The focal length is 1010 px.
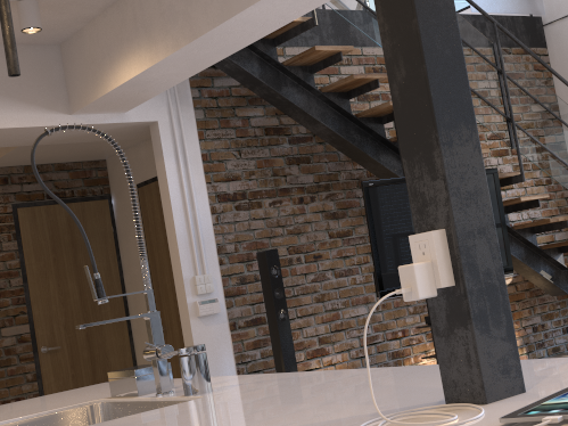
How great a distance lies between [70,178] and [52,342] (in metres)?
1.29

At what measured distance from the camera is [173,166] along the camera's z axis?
668 cm

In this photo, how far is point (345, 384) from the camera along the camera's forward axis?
234 centimetres

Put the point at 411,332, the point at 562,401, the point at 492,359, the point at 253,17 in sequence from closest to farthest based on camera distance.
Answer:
the point at 562,401
the point at 492,359
the point at 253,17
the point at 411,332

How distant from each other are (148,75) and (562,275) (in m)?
3.92

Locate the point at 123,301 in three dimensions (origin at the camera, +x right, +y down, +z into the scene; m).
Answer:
(-1.28, 0.70, 8.24)

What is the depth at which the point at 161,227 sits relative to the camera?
7633 mm

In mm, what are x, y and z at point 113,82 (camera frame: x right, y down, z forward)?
(-961, -739, 5813)

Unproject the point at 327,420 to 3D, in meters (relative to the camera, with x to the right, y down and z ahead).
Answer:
(0.08, 0.37, 1.79)

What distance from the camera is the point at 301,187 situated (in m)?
7.20

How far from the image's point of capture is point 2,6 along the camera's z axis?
3.48m

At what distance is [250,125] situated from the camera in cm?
705

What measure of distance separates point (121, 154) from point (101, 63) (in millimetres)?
3039

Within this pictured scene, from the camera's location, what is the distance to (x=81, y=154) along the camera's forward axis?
25.9ft

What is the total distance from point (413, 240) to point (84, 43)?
4.72 meters

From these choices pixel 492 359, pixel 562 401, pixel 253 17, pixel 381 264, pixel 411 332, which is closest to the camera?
pixel 562 401

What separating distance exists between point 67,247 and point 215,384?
208 inches

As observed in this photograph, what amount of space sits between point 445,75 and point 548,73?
751cm

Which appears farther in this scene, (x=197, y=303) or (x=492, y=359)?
(x=197, y=303)

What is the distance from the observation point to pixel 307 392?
2.32 metres

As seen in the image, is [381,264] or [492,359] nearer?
[492,359]

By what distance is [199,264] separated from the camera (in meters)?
6.67
